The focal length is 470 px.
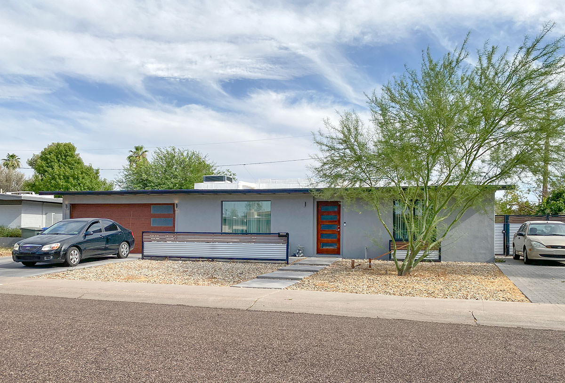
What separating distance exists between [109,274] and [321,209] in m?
8.50

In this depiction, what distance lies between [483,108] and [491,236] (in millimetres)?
7318

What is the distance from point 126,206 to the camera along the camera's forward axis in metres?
20.9

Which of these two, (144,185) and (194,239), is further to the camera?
(144,185)

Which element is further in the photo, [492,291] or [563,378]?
[492,291]

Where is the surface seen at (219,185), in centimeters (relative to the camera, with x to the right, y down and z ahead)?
(-283, -28, 2119)

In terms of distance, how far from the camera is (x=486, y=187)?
12.8 m

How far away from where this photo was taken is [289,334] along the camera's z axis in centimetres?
660

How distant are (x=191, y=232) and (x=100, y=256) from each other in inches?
133

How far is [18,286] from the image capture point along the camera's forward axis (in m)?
11.2

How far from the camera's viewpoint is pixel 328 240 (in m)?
18.6

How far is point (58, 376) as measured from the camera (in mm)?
4703

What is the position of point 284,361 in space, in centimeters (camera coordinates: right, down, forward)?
(2, 189, 529)

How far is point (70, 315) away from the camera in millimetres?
7793

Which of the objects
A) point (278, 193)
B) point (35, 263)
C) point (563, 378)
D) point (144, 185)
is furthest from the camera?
point (144, 185)

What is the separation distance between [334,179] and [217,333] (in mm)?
7663

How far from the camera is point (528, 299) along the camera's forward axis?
953 centimetres

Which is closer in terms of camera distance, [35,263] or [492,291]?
[492,291]

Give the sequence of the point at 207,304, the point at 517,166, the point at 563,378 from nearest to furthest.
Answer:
the point at 563,378 < the point at 207,304 < the point at 517,166

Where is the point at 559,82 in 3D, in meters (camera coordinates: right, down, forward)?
(6.43, -2.52, 10.99)

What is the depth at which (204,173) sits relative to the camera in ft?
152

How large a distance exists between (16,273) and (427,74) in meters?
12.6

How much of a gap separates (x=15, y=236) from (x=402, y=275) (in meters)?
19.3
